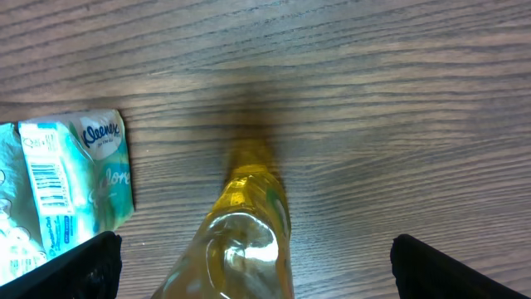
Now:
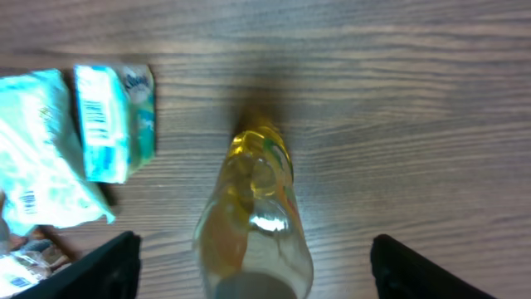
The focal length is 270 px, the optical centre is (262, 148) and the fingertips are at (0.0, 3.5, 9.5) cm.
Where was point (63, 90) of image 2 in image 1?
[19, 146]
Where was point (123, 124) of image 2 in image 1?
[83, 187]
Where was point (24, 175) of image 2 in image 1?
out of view
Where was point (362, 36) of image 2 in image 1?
[364, 56]
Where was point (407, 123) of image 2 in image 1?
[425, 151]
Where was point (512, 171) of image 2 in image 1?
out of view
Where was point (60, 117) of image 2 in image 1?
[17, 179]
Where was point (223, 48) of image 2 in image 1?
[204, 83]
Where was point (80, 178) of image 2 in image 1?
[42, 249]
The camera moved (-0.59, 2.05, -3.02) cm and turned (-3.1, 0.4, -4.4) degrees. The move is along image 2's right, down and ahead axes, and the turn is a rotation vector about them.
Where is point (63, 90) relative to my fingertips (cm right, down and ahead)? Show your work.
Match in image 1: (19, 146)
Lens distortion: small
Without the rotation = (19, 146) rotated by (3.1, -0.4, 4.4) degrees = (16, 112)
Parallax in x = 16 - 63 = -47 px
Pixels from centre = 16 - 262 = -246 px
Depth = (focal length · move right - pixels from centre · move ahead) / parallax = (270 · (-0.59) - (-246) · (-3.02)) / (-47) = (-159.3 - 742.92) / (-47) = -902.22 / (-47) = 19.2 cm
Right of the camera ≈ -14.4 cm
Down from the camera ≈ -4.2 cm
Offset = (right, down, depth) - fingertips = (-14.4, -4.2, 19.2) - (0.0, 3.5, 9.5) = (-14.4, -7.7, 9.7) cm
Between the fingers? no
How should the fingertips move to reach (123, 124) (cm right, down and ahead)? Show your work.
Match in image 1: (83, 187)
Lens distortion: small
Without the rotation = (83, 187) rotated by (3.1, -0.4, 4.4) degrees = (79, 158)
Parallax in x = 79 - 123 = -44 px
Pixels from centre = 79 - 262 = -183 px
Depth = (focal length · move right - pixels from centre · move ahead) / parallax = (270 · (-0.59) - (-183) · (-3.02)) / (-44) = (-159.3 - 552.66) / (-44) = -711.96 / (-44) = 16.2 cm
Right of the camera ≈ -8.5 cm
Down from the camera ≈ -1.5 cm
Offset = (right, down, depth) - fingertips = (-8.5, -1.5, 16.2) - (0.0, 3.5, 9.5) = (-8.5, -5.0, 6.7) cm
Between the fingers? no
